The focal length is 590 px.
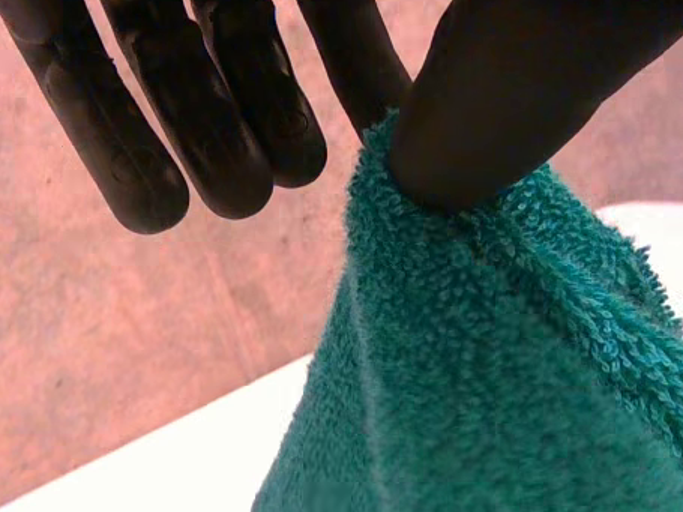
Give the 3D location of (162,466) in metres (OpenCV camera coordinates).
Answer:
(-0.187, 0.220, 0.617)

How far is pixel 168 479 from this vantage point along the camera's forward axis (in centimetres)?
58.7

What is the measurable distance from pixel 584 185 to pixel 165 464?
750 millimetres

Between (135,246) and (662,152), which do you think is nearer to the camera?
(135,246)

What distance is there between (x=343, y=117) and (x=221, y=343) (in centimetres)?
32.9

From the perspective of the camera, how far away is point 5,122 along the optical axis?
600 mm

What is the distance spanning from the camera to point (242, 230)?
0.727 metres

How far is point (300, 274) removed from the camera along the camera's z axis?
767 mm

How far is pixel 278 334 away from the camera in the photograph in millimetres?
762

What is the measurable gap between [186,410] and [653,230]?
65.1 cm

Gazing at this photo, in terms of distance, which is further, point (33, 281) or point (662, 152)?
point (662, 152)

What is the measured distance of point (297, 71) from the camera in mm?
737

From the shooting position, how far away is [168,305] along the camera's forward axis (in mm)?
697

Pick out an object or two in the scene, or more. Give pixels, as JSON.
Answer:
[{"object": "towel", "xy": [529, 430]}]

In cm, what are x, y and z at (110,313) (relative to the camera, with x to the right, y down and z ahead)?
(-26.7, 6.6, 66.9)

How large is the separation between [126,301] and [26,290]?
10.8 centimetres

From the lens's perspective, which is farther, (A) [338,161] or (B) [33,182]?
(A) [338,161]

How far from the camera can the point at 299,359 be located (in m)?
0.774
